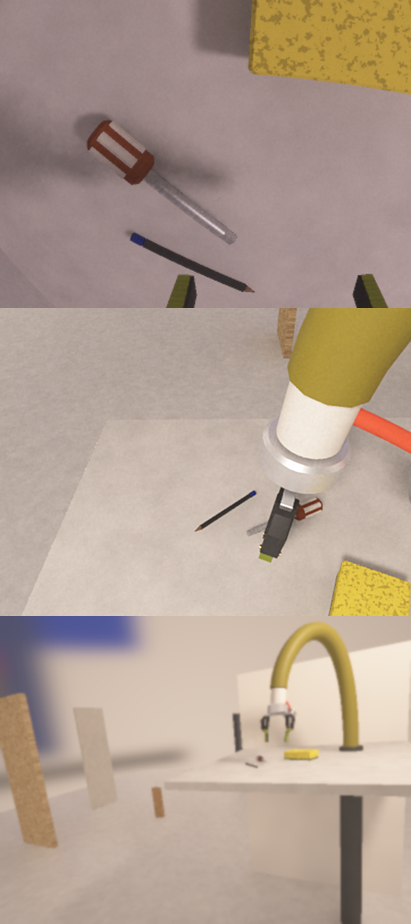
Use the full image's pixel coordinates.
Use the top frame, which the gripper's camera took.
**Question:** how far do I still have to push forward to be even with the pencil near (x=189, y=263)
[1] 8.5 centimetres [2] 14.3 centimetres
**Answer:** [1] 8.5 centimetres

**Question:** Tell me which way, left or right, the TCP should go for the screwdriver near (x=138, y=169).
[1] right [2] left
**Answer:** [2] left

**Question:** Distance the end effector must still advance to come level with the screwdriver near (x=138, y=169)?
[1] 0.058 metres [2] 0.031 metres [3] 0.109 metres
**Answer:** [1] 0.058 metres

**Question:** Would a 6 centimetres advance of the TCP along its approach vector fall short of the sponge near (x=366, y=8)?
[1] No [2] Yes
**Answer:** [1] No

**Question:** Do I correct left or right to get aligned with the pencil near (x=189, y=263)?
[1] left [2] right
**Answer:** [1] left

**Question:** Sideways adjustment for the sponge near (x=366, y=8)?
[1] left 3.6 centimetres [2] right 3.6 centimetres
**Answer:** [2] right 3.6 centimetres

